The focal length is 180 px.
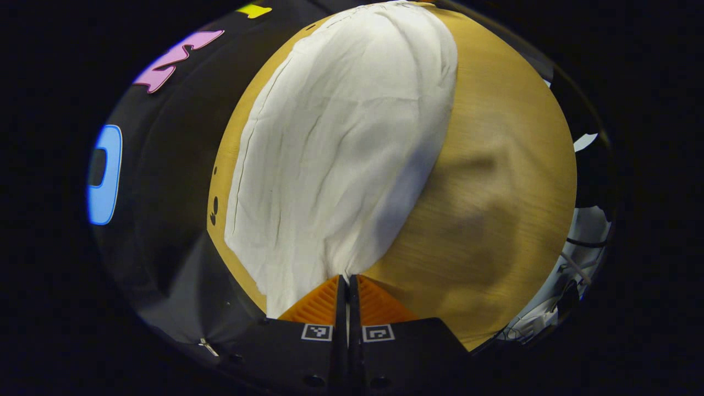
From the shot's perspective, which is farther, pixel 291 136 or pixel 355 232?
pixel 291 136

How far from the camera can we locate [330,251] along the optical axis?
0.16m

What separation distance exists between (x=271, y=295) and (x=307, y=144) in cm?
24.4

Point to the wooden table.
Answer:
(506,181)

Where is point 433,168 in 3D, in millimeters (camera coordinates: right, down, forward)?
(57, -26, 112)

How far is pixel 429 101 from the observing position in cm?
10.9

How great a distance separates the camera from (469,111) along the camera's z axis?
0.303 ft

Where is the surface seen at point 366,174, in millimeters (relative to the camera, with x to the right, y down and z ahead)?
(12, -24, 137)

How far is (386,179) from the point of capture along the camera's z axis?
13.0 centimetres

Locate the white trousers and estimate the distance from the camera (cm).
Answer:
(341, 148), 15.4 cm

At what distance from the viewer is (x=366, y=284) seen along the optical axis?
0.12 meters

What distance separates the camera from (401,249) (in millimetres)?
123

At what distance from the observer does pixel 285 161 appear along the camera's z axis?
0.665 feet

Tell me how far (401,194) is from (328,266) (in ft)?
0.33

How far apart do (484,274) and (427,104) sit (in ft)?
0.49

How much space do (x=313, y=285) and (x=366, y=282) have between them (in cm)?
7.4

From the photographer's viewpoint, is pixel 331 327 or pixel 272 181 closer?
pixel 331 327

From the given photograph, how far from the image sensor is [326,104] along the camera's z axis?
173mm

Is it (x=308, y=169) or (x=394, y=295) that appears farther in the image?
(x=308, y=169)
